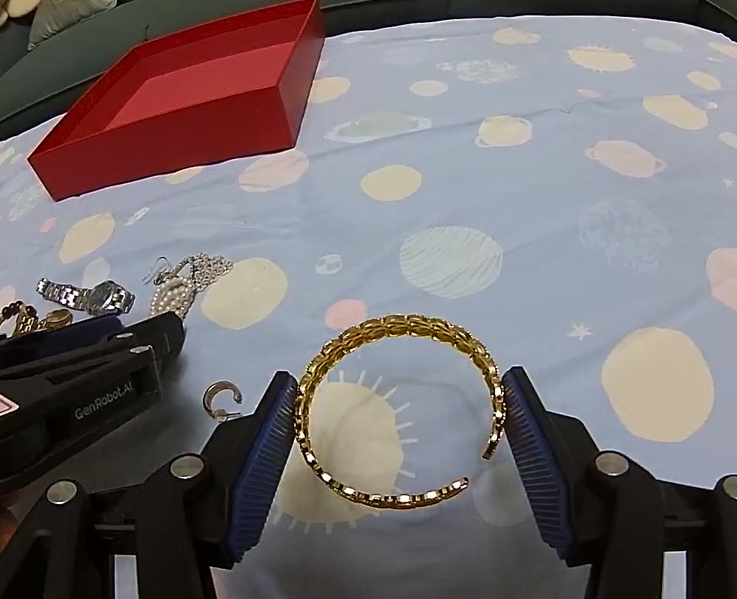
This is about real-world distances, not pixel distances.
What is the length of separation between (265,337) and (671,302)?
188 mm

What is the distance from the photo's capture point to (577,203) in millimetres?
220

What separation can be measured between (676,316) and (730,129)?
20.3cm

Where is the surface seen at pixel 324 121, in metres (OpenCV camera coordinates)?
(-0.034, -0.130, 0.314)

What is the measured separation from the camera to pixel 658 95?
27.7cm

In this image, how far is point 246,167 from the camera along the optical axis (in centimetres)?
29.4

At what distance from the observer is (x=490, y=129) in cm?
27.6

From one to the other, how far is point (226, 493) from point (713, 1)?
1.261m

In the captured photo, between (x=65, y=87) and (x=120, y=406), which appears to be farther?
(x=65, y=87)

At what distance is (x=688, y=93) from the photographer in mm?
276

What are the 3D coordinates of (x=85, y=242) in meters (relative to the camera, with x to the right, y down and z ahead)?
(-0.205, -0.036, 0.279)

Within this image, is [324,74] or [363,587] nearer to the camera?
[363,587]

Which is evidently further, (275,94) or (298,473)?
(275,94)

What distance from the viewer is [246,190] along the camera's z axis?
276 mm

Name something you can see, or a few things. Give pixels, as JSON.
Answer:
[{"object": "small gold hoop earring", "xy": [221, 398]}, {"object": "gold open bangle", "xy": [396, 363]}]

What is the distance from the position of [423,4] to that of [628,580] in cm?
102.2

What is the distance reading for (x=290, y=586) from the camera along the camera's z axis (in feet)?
0.438

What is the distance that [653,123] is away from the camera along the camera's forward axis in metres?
0.255
